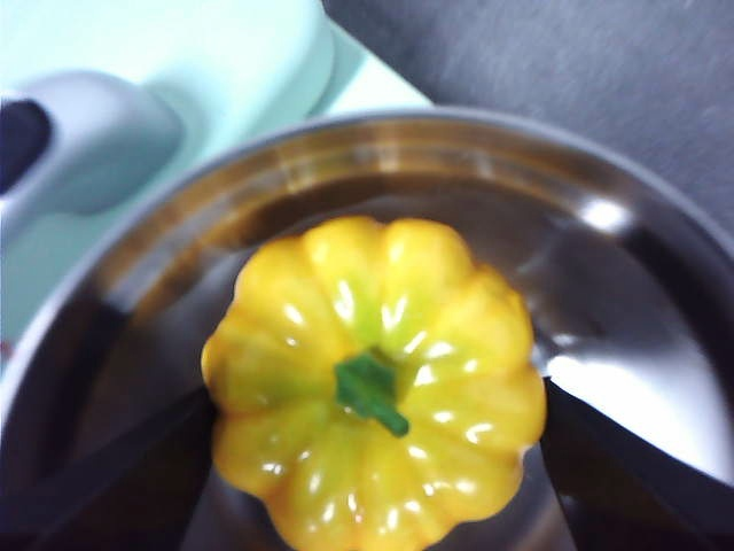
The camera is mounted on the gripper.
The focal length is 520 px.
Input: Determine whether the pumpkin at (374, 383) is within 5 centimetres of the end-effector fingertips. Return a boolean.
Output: True
